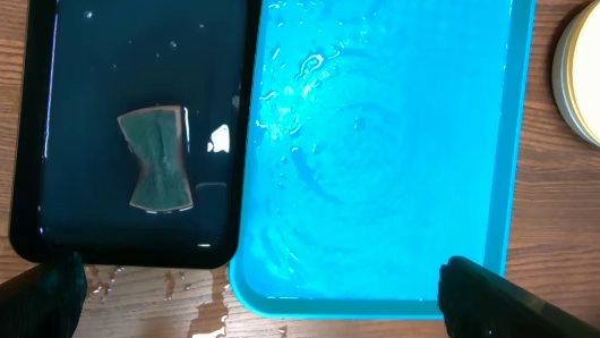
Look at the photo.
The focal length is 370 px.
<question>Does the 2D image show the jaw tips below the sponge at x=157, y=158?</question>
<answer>yes</answer>
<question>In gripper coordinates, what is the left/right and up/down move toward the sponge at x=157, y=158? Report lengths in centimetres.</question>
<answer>9.4 centimetres to the left and 8.3 centimetres down</answer>
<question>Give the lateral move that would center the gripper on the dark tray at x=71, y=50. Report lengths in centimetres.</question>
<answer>17.2 centimetres to the left</answer>
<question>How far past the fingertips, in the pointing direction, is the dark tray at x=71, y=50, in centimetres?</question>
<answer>25.8 centimetres</answer>
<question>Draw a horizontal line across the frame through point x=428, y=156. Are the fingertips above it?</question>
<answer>no</answer>
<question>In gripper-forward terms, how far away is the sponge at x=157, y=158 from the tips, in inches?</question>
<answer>8.4 inches</answer>
